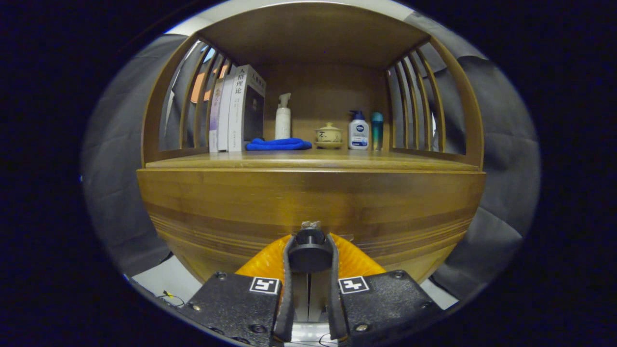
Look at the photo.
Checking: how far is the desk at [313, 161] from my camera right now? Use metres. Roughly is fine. 0.13 metres
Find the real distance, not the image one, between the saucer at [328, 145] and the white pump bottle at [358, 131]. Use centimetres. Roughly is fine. 11 centimetres
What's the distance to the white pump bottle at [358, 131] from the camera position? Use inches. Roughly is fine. 17 inches
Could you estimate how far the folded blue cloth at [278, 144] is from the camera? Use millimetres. 334 millimetres
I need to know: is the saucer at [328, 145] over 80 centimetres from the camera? No
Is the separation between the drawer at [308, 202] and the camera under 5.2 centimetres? No
